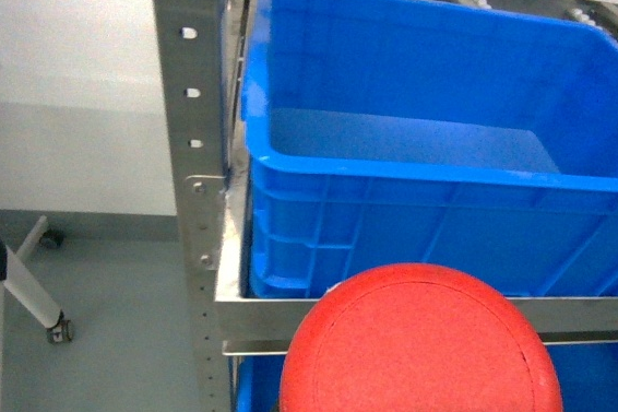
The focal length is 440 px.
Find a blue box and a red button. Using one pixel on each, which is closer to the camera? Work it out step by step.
Blue box: at (501, 148), depth ≈ 61.4 cm
Red button: at (422, 385), depth ≈ 6.3 cm
Compare the depths: 6.3 < 61.4
Closer: red button
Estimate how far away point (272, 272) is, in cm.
35.8
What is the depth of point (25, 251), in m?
1.206
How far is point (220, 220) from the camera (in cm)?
44.7
